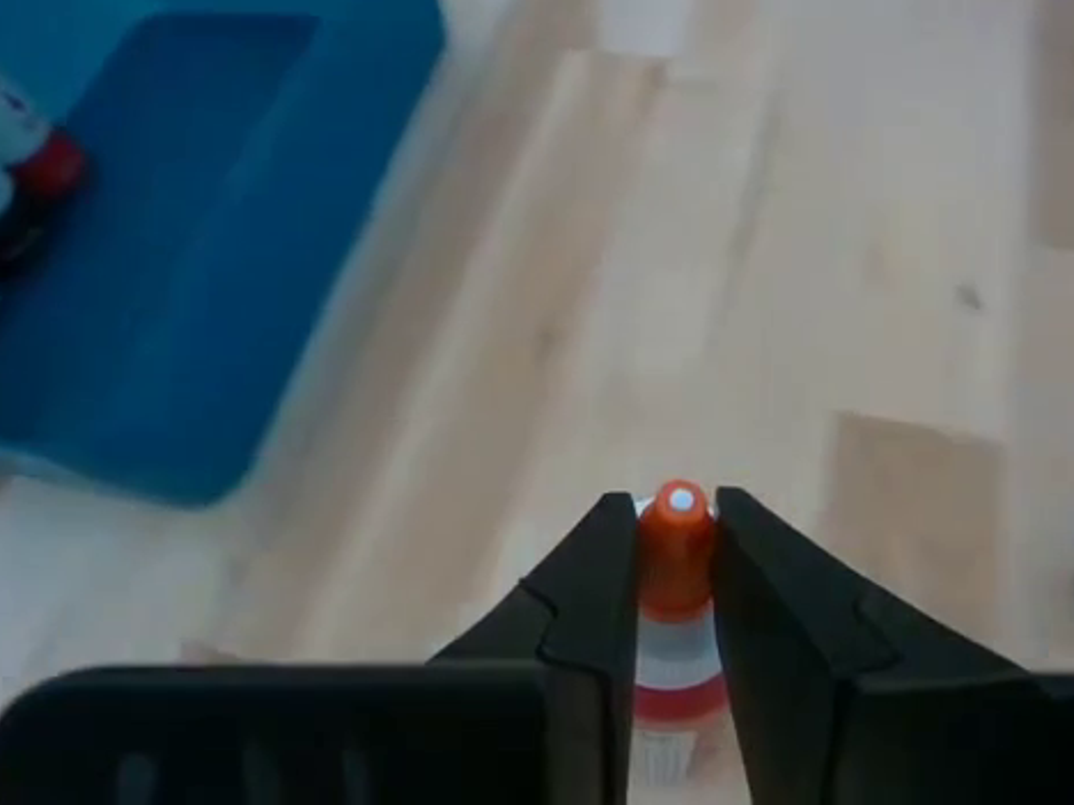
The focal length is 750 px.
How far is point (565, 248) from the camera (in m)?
0.266
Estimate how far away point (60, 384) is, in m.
0.266
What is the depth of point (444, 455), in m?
0.235
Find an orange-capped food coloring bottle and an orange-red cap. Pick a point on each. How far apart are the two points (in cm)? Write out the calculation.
Orange-capped food coloring bottle: at (682, 712), depth ≈ 11.9 cm
Orange-red cap: at (678, 526), depth ≈ 9.8 cm
Offset in the image plane ≈ 3.4 cm
Depth offset = 11.9 - 9.8 = 2.1 cm
Straight-line distance = sqrt(offset in the image plane^2 + depth offset^2) = sqrt(3.4^2 + 2.1^2) = 4.0 cm
